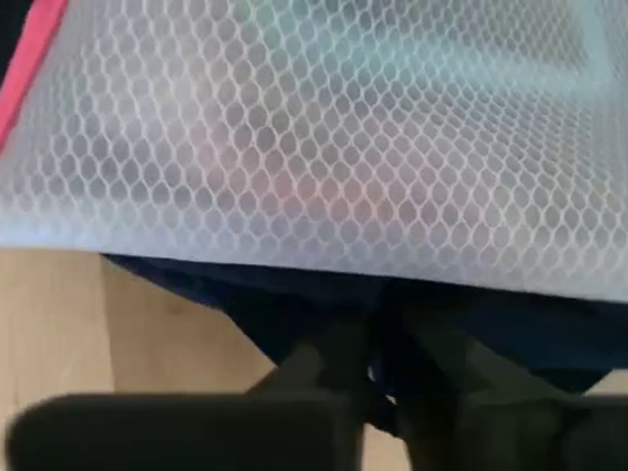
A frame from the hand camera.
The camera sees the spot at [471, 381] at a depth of 2.4 in.
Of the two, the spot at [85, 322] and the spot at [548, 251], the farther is the spot at [85, 322].
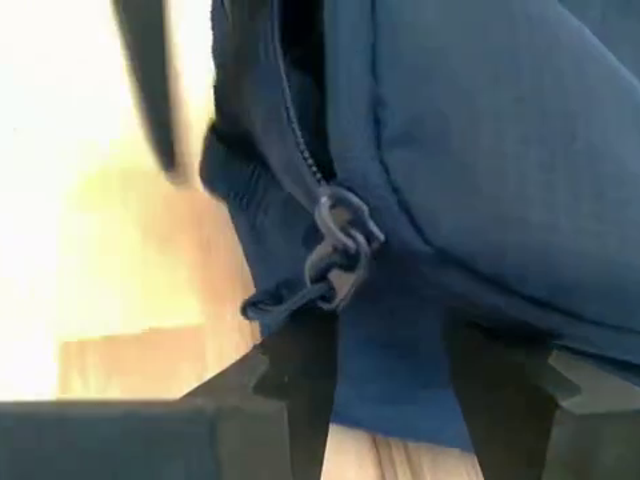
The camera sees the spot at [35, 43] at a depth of 8.2 in.
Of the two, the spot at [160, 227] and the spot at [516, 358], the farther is the spot at [160, 227].
